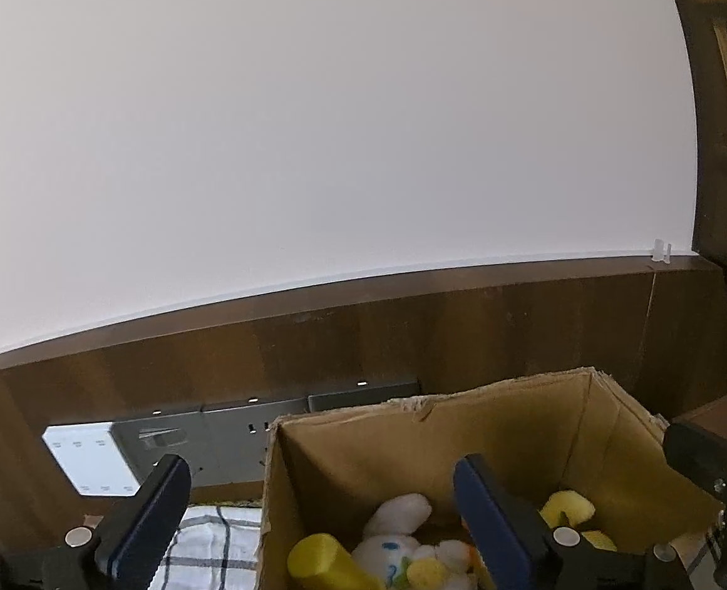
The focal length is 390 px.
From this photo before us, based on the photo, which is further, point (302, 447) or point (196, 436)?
point (196, 436)

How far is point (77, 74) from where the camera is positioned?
0.661ft

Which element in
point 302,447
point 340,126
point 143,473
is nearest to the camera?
point 302,447

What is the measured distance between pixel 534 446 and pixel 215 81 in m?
0.352

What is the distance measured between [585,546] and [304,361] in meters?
0.227

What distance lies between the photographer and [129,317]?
0.901 feet

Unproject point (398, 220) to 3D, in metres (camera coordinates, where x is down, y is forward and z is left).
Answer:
(-0.056, 0.286, -0.027)

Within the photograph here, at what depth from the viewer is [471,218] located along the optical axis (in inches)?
11.53

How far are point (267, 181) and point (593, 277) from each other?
26.5 centimetres

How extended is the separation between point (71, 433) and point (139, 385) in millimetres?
97

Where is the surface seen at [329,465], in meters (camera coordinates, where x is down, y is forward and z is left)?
(0.111, 0.234, 0.021)

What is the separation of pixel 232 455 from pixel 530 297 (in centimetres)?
27.1

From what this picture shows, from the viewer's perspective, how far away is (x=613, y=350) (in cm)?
30.8

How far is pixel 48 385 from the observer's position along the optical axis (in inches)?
9.58

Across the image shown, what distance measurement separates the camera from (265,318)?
254 millimetres

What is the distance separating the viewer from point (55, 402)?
0.249 metres

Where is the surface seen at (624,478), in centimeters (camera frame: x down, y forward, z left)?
(11.4, 19.8, -18.5)

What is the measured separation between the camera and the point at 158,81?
0.724 feet

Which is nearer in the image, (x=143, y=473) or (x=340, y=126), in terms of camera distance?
(x=340, y=126)

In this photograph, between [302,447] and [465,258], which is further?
[465,258]

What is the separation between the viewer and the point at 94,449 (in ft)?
0.845

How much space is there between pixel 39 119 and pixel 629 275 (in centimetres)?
51.2

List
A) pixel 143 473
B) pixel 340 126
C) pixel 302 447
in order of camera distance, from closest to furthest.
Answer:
pixel 302 447
pixel 340 126
pixel 143 473
